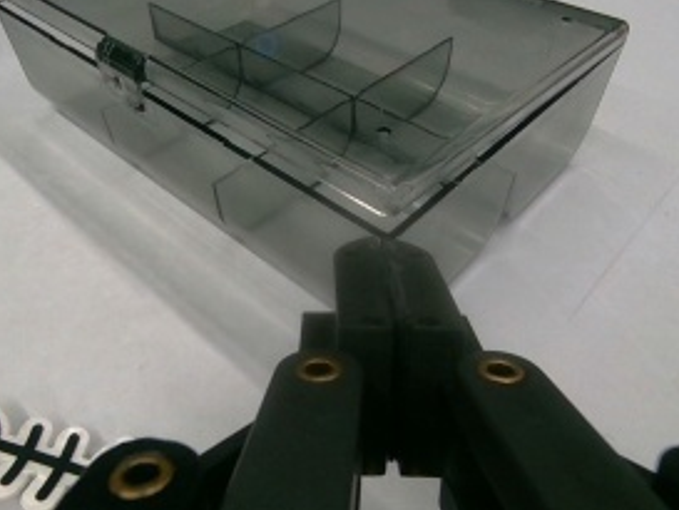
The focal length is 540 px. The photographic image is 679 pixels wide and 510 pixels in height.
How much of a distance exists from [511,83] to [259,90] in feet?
0.314

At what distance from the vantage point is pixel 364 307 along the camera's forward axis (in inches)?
3.16

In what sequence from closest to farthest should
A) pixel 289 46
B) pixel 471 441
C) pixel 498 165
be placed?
pixel 471 441, pixel 498 165, pixel 289 46

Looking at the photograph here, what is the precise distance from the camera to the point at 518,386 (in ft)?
0.211

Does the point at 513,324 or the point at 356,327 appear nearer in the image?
the point at 356,327

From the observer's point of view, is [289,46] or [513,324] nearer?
[513,324]

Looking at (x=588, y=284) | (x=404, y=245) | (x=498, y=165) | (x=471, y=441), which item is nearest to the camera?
(x=471, y=441)

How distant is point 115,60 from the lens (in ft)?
0.486

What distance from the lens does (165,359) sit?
0.142 m

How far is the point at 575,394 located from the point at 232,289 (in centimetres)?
9.7

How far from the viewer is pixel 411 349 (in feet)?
0.236

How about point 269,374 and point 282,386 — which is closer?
point 282,386

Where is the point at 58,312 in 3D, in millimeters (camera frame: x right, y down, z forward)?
(-80, 16, 153)

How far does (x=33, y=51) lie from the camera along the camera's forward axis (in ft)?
0.632

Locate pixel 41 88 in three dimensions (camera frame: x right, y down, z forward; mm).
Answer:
(-118, -66, 214)

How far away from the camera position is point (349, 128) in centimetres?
18.8

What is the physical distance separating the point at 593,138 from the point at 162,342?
17.6cm

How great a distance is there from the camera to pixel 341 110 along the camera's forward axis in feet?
0.607

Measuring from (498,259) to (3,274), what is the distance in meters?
0.151

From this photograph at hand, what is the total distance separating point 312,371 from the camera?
7.1cm

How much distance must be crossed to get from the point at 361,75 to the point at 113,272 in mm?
141

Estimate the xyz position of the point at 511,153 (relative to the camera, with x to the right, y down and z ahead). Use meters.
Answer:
(0.044, -0.026, 0.140)

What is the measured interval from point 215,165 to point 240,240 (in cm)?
3.1
